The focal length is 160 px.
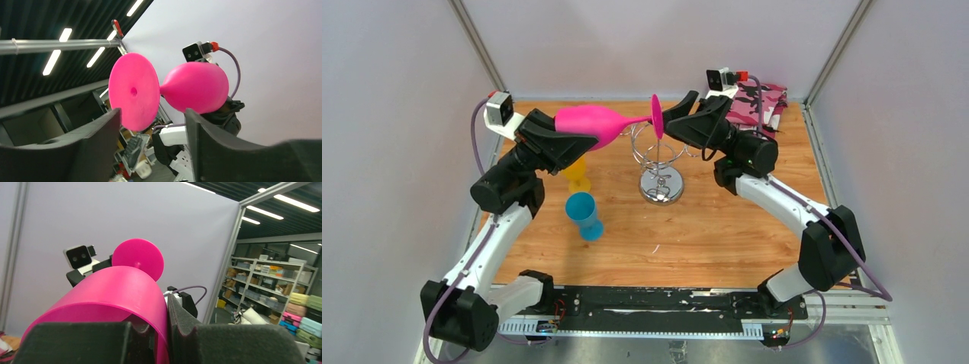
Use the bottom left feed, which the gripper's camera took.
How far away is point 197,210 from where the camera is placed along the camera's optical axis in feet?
2.725

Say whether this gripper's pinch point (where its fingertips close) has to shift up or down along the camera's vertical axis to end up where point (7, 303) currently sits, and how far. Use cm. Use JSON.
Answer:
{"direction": "down", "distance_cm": 11.9}

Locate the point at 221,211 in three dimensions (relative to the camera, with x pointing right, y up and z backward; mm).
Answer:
(297, 329, -846)

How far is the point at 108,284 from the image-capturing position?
0.103m

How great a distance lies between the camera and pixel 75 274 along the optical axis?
0.958 feet

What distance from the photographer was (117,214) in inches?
31.05

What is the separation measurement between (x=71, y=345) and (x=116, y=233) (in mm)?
832

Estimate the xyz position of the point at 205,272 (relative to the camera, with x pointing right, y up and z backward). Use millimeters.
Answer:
(228, 14, -888)

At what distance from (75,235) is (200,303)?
73.6 cm

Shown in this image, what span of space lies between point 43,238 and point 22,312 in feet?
1.258

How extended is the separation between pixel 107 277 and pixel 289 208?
4.207 metres

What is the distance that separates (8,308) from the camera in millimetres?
793

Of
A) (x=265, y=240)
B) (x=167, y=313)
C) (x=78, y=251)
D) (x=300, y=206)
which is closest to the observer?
(x=167, y=313)

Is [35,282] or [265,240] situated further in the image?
[265,240]

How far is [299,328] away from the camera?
3.198 m

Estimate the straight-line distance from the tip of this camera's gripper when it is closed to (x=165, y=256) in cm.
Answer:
71.1

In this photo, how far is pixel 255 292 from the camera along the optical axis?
4.278 meters

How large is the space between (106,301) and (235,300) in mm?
5573

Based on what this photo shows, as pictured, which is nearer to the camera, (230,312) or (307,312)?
(307,312)

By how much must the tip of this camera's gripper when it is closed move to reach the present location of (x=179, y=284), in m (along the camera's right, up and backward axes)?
(0.084, -0.037, -0.737)

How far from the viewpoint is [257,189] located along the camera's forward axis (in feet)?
8.885

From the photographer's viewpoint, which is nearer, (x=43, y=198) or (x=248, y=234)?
(x=43, y=198)

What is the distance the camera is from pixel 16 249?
0.749 metres

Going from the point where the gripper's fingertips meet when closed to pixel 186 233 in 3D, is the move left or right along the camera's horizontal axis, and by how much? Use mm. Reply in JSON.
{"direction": "right", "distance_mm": 117}

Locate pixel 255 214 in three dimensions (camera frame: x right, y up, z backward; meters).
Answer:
(2.184, 1.439, -3.895)

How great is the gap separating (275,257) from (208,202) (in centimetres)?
444.0

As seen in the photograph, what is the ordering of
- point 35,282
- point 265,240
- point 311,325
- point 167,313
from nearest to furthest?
point 167,313 → point 35,282 → point 311,325 → point 265,240
